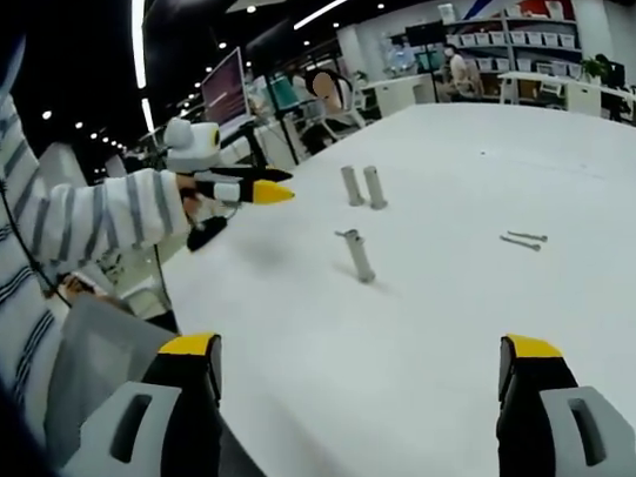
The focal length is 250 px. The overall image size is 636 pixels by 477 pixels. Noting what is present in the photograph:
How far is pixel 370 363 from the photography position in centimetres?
18.7

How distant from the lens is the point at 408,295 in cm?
22.8

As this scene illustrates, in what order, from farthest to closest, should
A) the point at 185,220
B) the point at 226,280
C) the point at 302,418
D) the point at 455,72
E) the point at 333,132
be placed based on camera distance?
1. the point at 455,72
2. the point at 333,132
3. the point at 226,280
4. the point at 185,220
5. the point at 302,418

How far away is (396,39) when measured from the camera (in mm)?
3374

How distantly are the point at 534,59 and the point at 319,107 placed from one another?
4.01m

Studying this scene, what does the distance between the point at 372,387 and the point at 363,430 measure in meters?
0.04

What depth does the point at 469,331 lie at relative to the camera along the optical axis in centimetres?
17.0

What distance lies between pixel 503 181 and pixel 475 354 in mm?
294

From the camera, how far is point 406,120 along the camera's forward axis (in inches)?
30.28

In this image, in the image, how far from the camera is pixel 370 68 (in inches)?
181.42

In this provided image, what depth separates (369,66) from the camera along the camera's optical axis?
15.066 feet

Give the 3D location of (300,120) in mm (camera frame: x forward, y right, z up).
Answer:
(2234, -198, 1140)

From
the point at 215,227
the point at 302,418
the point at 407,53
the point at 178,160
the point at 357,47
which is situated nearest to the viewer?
the point at 302,418

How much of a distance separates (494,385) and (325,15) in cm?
643.4

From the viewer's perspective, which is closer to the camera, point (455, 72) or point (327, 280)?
point (327, 280)

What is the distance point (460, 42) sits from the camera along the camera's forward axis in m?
3.04

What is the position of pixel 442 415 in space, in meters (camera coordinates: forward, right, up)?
(0.128, 0.082, -0.128)

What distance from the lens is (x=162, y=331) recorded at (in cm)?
28.4

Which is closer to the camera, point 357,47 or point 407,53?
point 407,53

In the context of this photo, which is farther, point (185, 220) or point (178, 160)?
point (185, 220)

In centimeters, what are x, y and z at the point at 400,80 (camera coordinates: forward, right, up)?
(273.4, 104.1, 213.5)

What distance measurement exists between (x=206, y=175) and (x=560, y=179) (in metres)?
0.54

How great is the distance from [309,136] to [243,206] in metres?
1.95
